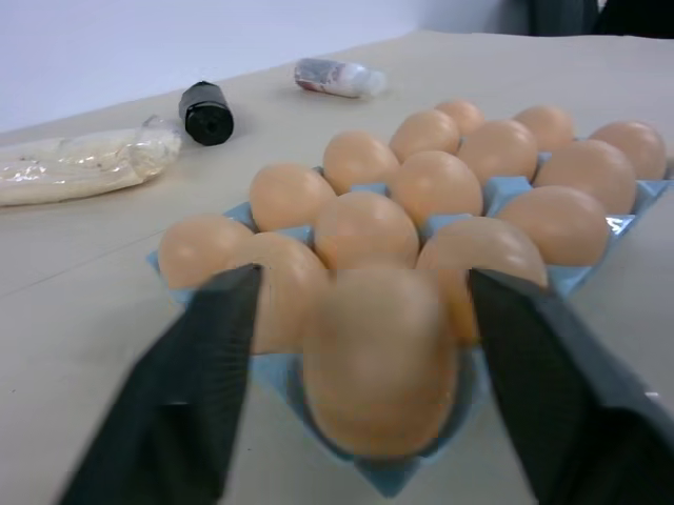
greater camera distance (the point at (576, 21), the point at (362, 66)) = The point at (576, 21).
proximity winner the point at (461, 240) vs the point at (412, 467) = The point at (412, 467).
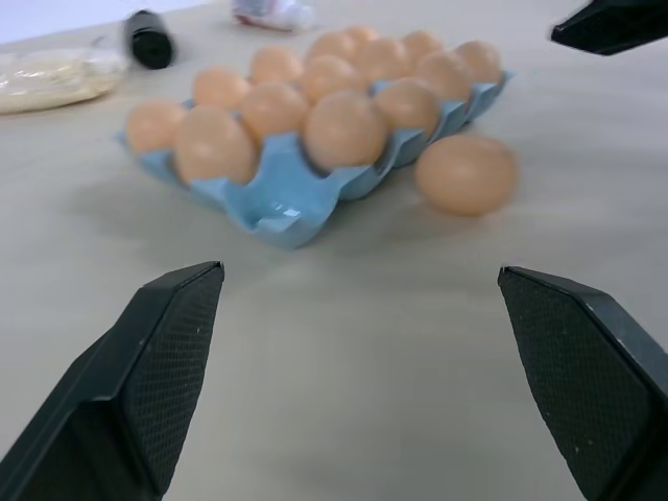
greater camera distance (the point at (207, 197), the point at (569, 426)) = The point at (207, 197).
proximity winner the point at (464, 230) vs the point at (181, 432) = The point at (181, 432).
